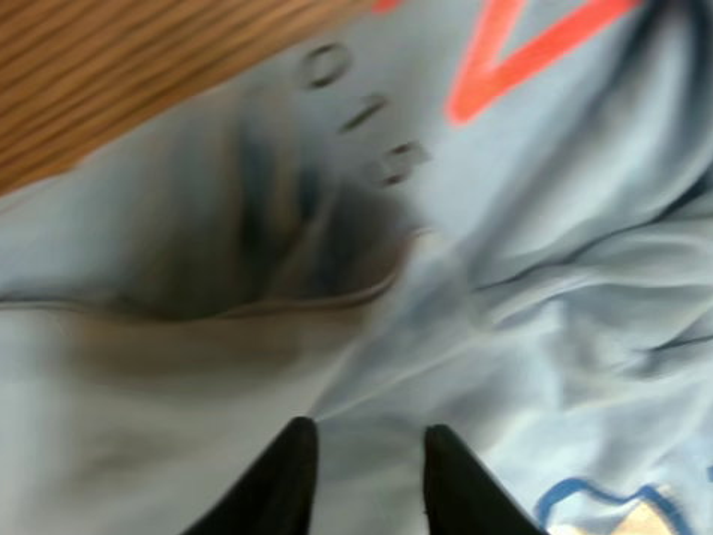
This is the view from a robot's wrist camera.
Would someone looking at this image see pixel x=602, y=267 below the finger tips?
no
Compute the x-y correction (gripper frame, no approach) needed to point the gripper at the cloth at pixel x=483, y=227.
right 32 mm, up 23 mm
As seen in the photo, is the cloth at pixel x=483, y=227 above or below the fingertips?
above
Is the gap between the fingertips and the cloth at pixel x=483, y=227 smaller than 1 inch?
no
